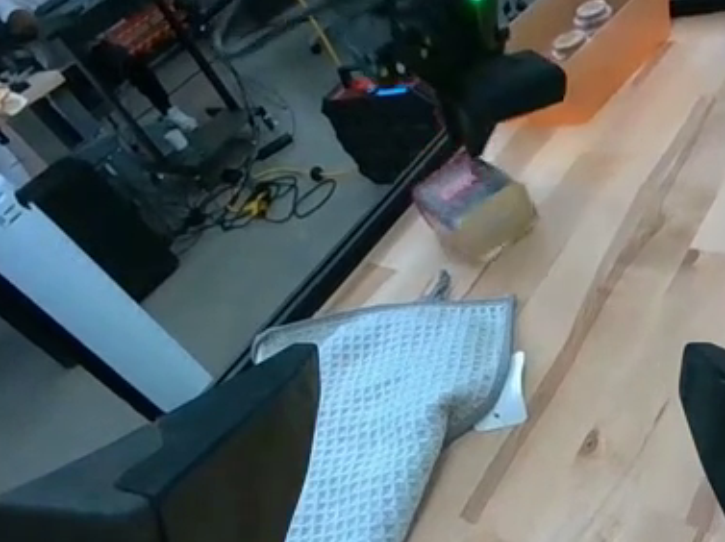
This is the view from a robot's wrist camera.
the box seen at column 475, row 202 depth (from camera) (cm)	48.8
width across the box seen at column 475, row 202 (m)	0.075
